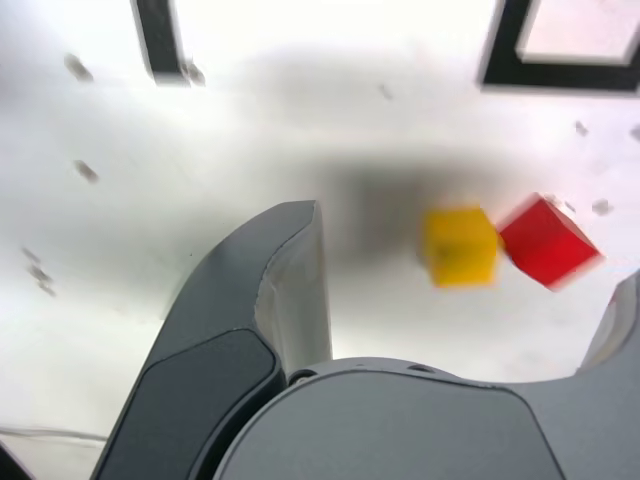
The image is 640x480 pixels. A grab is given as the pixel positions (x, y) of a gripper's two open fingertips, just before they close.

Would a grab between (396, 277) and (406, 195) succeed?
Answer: No

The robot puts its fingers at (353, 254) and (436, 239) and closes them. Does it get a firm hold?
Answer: No

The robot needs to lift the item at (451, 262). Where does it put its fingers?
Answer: [[397, 259], [514, 211]]

